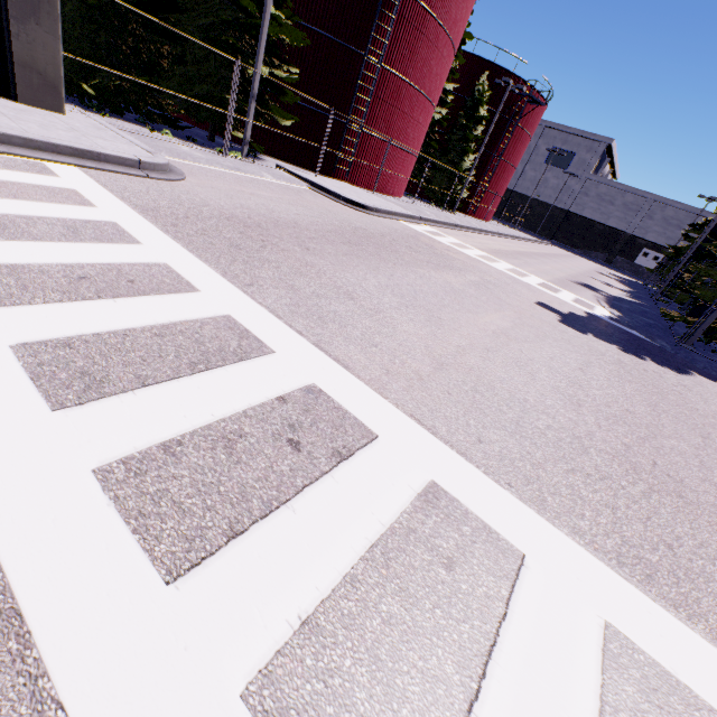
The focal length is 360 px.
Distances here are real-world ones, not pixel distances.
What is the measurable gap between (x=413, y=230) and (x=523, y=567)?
1472cm

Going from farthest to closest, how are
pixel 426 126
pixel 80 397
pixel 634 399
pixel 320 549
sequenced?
pixel 426 126
pixel 634 399
pixel 80 397
pixel 320 549

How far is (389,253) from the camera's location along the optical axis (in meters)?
9.74

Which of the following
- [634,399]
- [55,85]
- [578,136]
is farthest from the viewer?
[578,136]

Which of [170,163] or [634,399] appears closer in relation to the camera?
[634,399]

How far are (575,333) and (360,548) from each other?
9.11m

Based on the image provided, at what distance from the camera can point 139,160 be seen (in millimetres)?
7945

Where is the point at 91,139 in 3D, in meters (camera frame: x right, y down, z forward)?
(-5.99, -4.91, 8.03)

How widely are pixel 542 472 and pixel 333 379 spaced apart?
2290 millimetres

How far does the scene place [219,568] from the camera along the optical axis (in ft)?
6.12

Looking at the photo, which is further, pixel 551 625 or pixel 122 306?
pixel 122 306

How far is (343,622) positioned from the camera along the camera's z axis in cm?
185

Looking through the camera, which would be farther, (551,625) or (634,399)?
(634,399)

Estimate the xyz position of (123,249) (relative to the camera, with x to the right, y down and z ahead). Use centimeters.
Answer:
(-301, -140, 459)

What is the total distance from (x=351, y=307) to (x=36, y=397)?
3897mm

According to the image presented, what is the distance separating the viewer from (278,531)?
7.02 ft

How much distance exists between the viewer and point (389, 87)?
2011 cm

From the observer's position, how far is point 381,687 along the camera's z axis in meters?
1.67

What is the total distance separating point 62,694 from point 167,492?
90 cm

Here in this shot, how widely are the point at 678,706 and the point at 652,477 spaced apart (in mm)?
2756

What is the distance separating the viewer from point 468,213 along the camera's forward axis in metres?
39.2

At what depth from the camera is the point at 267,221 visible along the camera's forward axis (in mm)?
8258

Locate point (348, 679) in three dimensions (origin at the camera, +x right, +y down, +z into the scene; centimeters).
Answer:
(-4, 149, 166)
